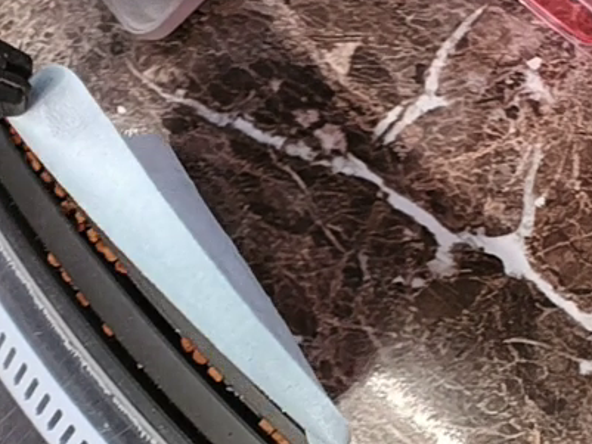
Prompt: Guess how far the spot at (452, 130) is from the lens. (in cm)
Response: Roughly 18.8 cm.

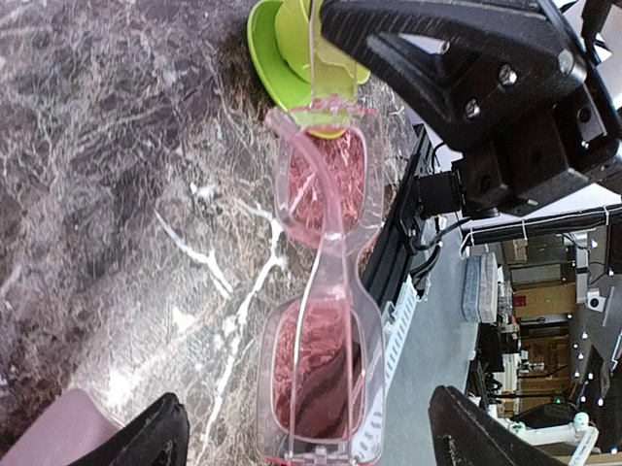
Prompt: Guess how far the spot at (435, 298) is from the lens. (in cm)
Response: Roughly 51.2 cm.

